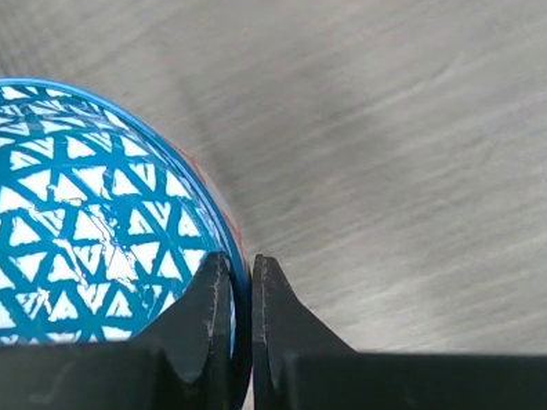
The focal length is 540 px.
Q1. Now determine: the spot at pixel [192, 366] or the spot at pixel [191, 4], which is farther from the camera?
A1. spot at pixel [191, 4]

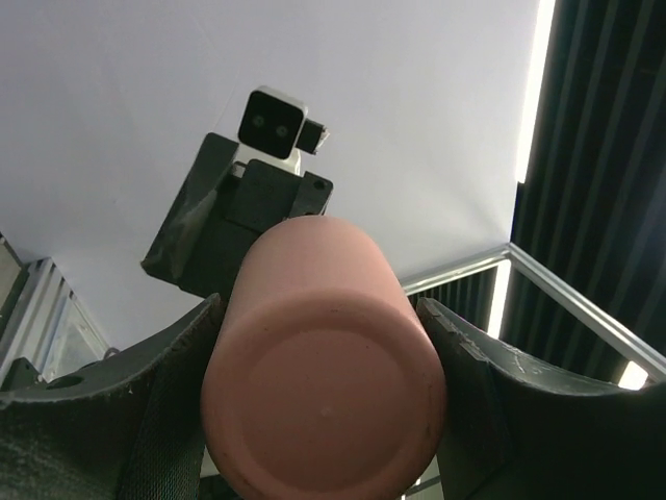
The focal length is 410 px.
Q2. Now determine: the spot at pixel [554, 193] or the spot at pixel [124, 176], which is farther from the camera?
A2. spot at pixel [554, 193]

